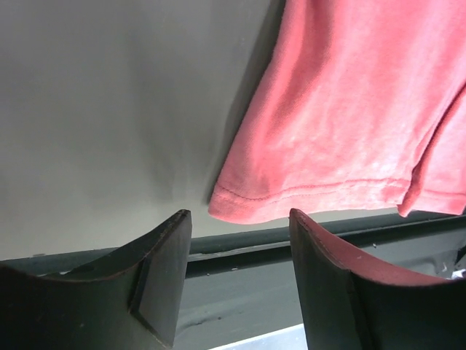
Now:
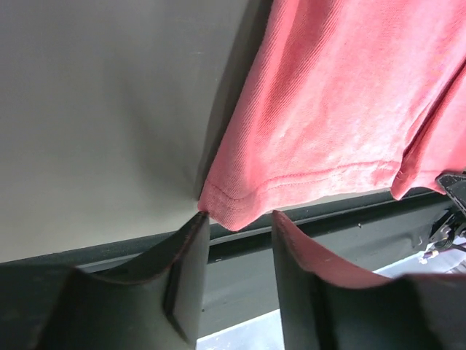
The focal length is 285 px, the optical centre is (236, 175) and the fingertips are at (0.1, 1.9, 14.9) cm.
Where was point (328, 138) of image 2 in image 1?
[336, 153]
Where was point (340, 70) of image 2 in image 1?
[343, 92]
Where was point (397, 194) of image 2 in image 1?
[403, 211]
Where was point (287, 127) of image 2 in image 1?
[295, 140]
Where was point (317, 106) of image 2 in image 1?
[323, 124]
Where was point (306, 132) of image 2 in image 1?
[314, 146]
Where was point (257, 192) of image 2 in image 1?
[269, 199]
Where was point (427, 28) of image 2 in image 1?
[422, 57]
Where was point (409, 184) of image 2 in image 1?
[414, 201]
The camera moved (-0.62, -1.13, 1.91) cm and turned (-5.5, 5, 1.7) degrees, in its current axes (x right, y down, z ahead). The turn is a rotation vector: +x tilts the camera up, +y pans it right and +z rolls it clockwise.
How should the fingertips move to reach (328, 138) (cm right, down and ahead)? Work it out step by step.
Same point in image 1: (336, 153)
Lens distortion: small
Corrected for the turn = (336, 153) rotated by (5.5, -5, -1.7) degrees = (309, 124)
Disparity in x = 309 - 328 = -19 px
Pixels from centre = 309 - 236 = 73 px
Depth = (focal length * move right - pixels from centre * move ahead) / disparity = (285 * (-0.62) - 73 * 1.91) / (-19) = (-176.7 - 139.43) / (-19) = -316.13 / (-19) = 16.6 cm
Right of the camera = (x - centre x) * depth / focal length = (328 - 236) * 16.6 / 285 = 5.4 cm
Down from the camera = (y - centre y) * depth / focal length = (138 - 175) * 16.6 / 285 = -2.2 cm
From the fingertips = (right, down, depth) - fingertips = (5.4, -2.2, 16.6) - (0.1, 1.9, 14.9) = (5.3, -4.1, 1.7) cm
Would closing now pinch that exact spot? no
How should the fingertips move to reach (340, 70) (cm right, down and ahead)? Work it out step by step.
Same point in image 1: (343, 92)
Lens distortion: small
Corrected for the turn = (343, 92) rotated by (5.5, -5, -1.7) degrees = (316, 61)
Disparity in x = 316 - 340 = -24 px
Pixels from centre = 316 - 236 = 80 px
Depth = (focal length * move right - pixels from centre * move ahead) / disparity = (285 * (-0.62) - 80 * 1.91) / (-24) = (-176.7 - 152.8) / (-24) = -329.5 / (-24) = 13.7 cm
Right of the camera = (x - centre x) * depth / focal length = (340 - 236) * 13.7 / 285 = 5.0 cm
Down from the camera = (y - centre y) * depth / focal length = (70 - 175) * 13.7 / 285 = -5.0 cm
From the fingertips = (right, down, depth) - fingertips = (5.0, -5.0, 13.7) - (0.1, 1.9, 14.9) = (4.9, -6.9, -1.2) cm
Would closing now pinch that exact spot? no
